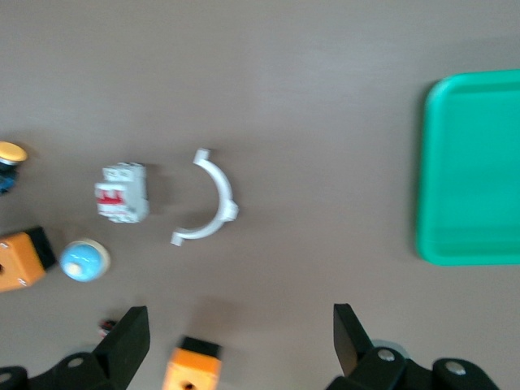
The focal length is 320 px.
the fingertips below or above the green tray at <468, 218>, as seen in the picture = Below
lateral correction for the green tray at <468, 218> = Right
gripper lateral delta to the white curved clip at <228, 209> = Left 3 centimeters
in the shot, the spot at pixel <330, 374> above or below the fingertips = Below
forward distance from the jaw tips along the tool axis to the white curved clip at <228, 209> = 30 centimeters
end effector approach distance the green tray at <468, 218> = 30 centimeters
